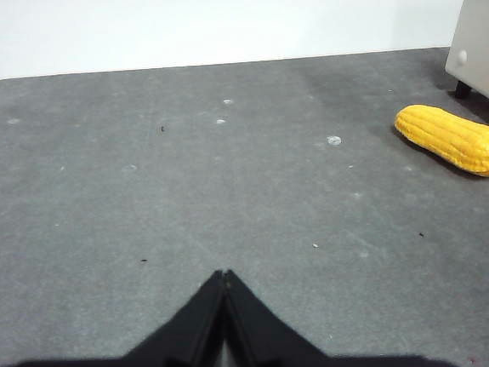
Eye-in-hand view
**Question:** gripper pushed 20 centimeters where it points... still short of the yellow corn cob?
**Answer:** yes

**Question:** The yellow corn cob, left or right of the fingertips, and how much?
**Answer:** right by 21.9 centimeters

